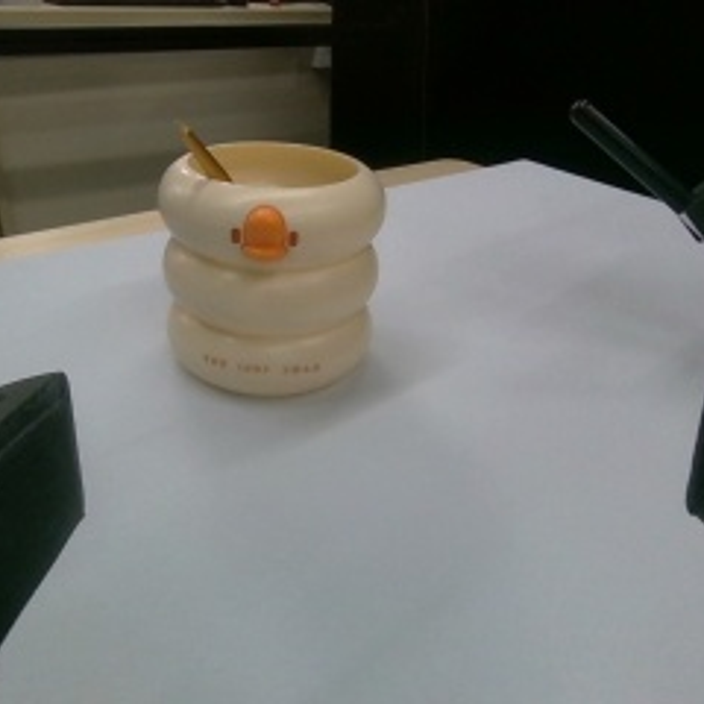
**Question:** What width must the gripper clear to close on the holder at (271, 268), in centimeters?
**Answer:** 9.7 cm

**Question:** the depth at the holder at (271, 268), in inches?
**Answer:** 10.3 in

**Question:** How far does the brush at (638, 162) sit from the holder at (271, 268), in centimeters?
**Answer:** 19.0 cm

